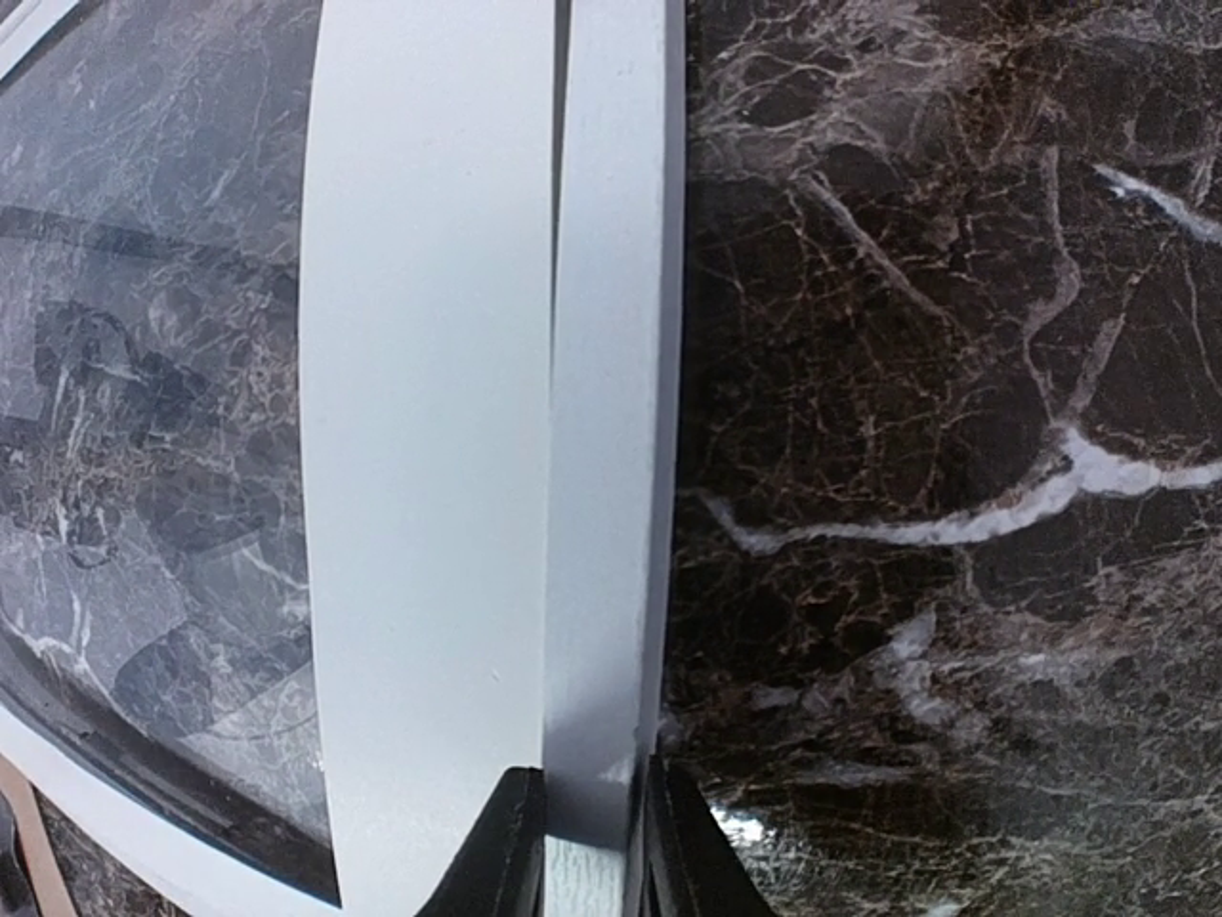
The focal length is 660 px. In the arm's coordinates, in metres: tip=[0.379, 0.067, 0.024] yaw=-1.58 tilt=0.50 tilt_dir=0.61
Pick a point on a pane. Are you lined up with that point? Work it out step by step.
Pane: pixel (155, 581)
Spot straight below the gripper: (596, 792)
Offset right in the image ≈ -0.129 m
Offset up in the image ≈ 0.018 m
Image right, in the arm's axes = (cos(yaw), sin(yaw)) = (cos(-1.58), sin(-1.58)) = (-0.009, -1.000)
Image up, in the arm's axes = (-sin(yaw), cos(yaw)) = (1.000, -0.009)
Move = offset right * image right + offset up * image up = -0.129 * (-0.009, -1.000) + 0.018 * (1.000, -0.009) = (0.019, 0.129) m
Target = tip + move = (0.379, 0.067) + (0.019, 0.129) = (0.398, 0.196) m
Length of the move = sqrt(0.019^2 + 0.129^2) = 0.130 m
Lined up (within 0.02 m)? 0.130 >= 0.02, so no
